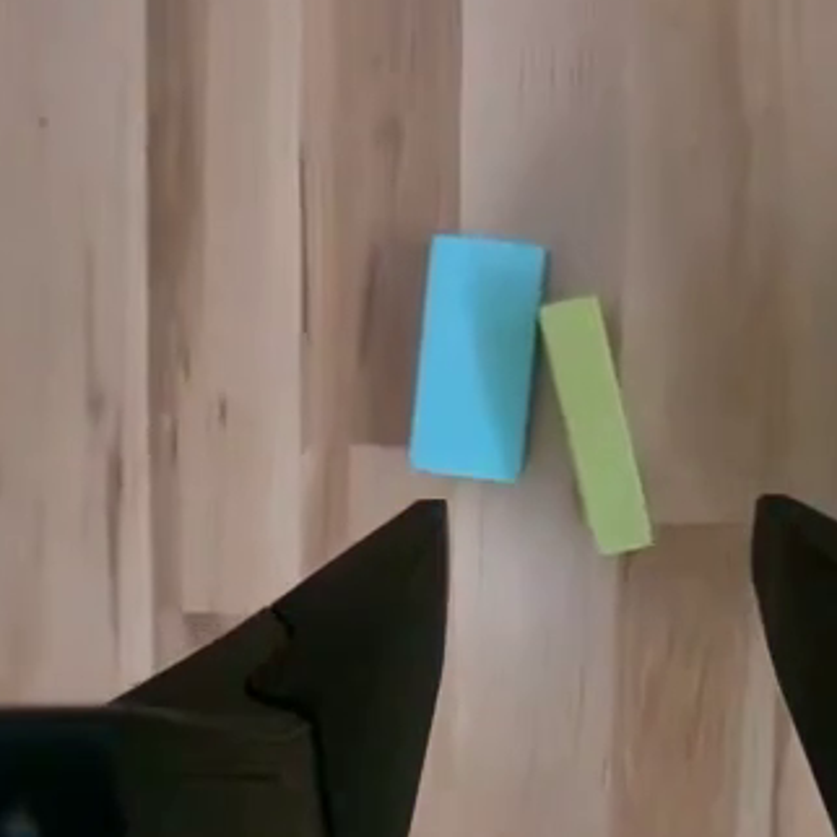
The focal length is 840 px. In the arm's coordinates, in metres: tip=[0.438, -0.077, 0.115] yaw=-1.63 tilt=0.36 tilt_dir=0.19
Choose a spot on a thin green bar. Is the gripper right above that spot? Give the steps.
Thin green bar: at (599, 424)
Going straight down, the gripper lands at: (611, 461)
Error right in the image: about -0.003 m
Error up in the image: about 0.009 m
Image right, in the arm's axes = (cos(yaw), sin(yaw)) = (cos(-1.63), sin(-1.63)) = (-0.059, -0.998)
Image up, in the arm's axes = (-sin(yaw), cos(yaw)) = (0.998, -0.059)
Move = error right * image right + error up * image up = -0.003 * (-0.059, -0.998) + 0.009 * (0.998, -0.059) = (0.009, 0.002) m
New position = tip + move = (0.438, -0.077) + (0.009, 0.002) = (0.447, -0.075) m
Distance to move = sqrt(0.009^2 + 0.002^2) = 0.009 m
Lined up (within 0.02 m)? 0.009 < 0.02, so yes
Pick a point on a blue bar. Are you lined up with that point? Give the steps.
Blue bar: at (476, 357)
Going straight down, the gripper lands at: (611, 461)
Error right in the image: about -0.034 m
Error up in the image: about 0.025 m
Image right, in the arm's axes = (cos(yaw), sin(yaw)) = (cos(-1.63), sin(-1.63)) = (-0.059, -0.998)
Image up, in the arm's axes = (-sin(yaw), cos(yaw)) = (0.998, -0.059)
Move = error right * image right + error up * image up = -0.034 * (-0.059, -0.998) + 0.025 * (0.998, -0.059) = (0.027, 0.032) m
New position = tip + move = (0.438, -0.077) + (0.027, 0.032) = (0.465, -0.045) m
Distance to move = sqrt(0.027^2 + 0.032^2) = 0.042 m
Lined up (within 0.02 m)? 0.042 >= 0.02, so no
